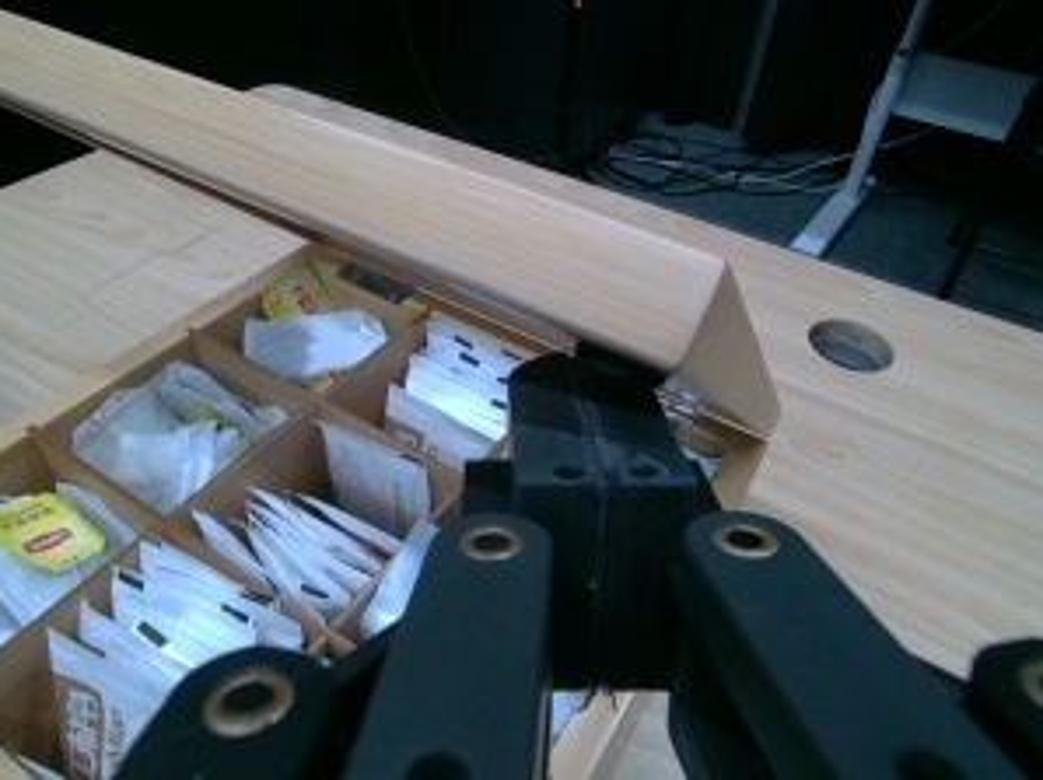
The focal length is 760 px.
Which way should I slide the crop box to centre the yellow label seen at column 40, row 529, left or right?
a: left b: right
a

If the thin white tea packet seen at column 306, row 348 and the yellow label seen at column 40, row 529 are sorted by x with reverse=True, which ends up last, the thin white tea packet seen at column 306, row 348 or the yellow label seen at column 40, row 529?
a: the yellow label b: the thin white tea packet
a

